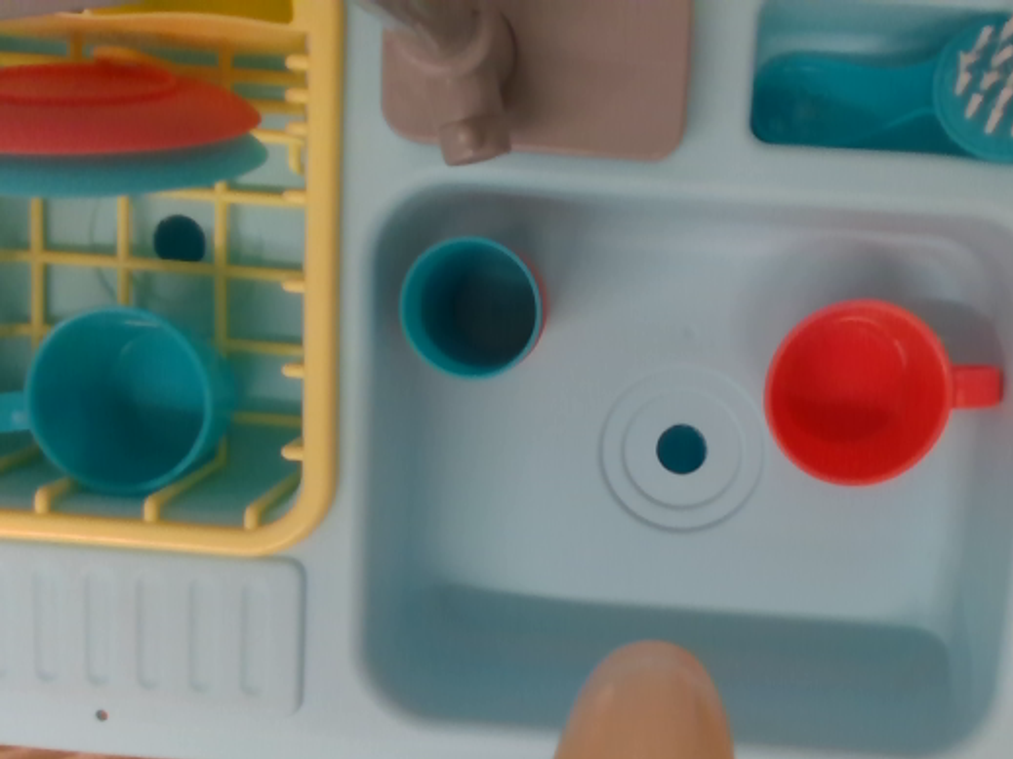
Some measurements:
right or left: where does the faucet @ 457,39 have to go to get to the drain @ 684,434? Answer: right
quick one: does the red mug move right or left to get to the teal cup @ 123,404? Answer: left
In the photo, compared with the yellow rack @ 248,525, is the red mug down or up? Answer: up
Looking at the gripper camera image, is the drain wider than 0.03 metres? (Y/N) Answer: Y
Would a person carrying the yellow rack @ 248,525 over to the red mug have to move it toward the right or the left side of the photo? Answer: right
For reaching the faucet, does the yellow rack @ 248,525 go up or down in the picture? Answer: up
